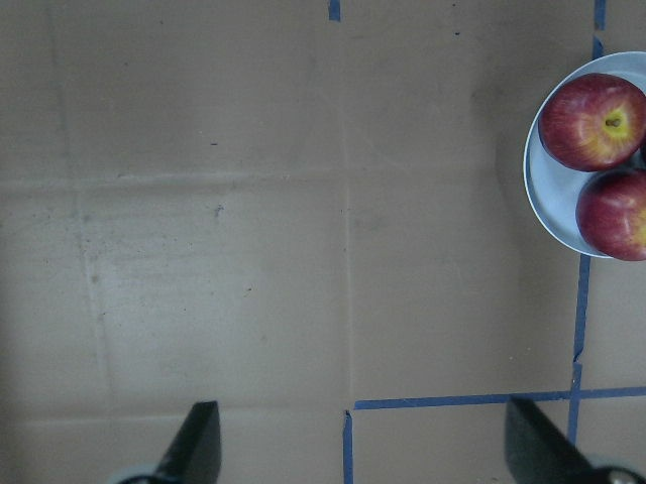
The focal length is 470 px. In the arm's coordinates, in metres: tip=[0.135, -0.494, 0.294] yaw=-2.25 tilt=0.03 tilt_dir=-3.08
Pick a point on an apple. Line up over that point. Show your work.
Apple: at (593, 120)
Going straight down, the gripper lands at: (334, 265)
Error right in the image ≈ 0.201 m
Error up in the image ≈ 0.122 m
Image right, in the arm's axes = (cos(yaw), sin(yaw)) = (cos(-2.25), sin(-2.25)) = (-0.628, -0.778)
Image up, in the arm's axes = (-sin(yaw), cos(yaw)) = (0.778, -0.628)
Move = error right × image right + error up × image up = 0.201 × (-0.628, -0.778) + 0.122 × (0.778, -0.628) = (-0.031, -0.233) m
Goal = tip + move = (0.135, -0.494) + (-0.031, -0.233) = (0.104, -0.727) m
Distance to move = √((-0.031)² + (-0.233)²) = 0.235 m
Lined up already (within 0.02 m)? 0.235 ≥ 0.02, so no
